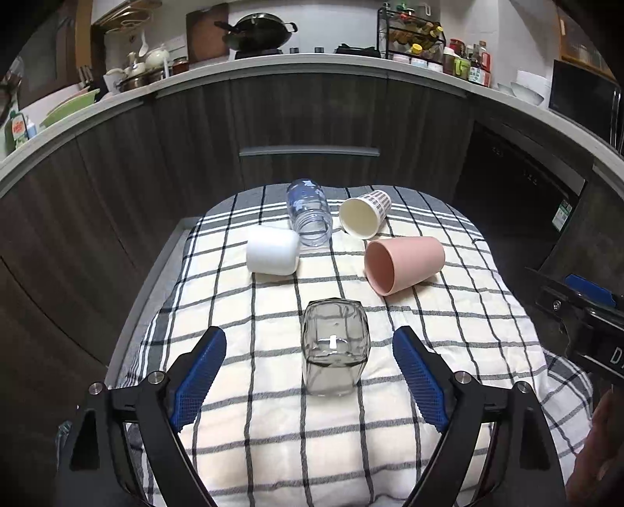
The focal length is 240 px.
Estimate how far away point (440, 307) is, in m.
0.300
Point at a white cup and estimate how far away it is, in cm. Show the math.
Position in the image: (272, 247)
Endpoints: (246, 247), (298, 253)
Apparent span = sqrt((298 - 246)**2 + (253 - 247)**2) = 52 px
Physical span ~ 6.8 cm
Depth = focal length * physical span / apparent span = 240 * 6.8 / 52 = 31.4 cm
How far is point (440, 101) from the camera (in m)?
0.689
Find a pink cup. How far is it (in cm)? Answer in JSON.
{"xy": [395, 263], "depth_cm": 27.2}
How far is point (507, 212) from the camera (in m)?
0.604
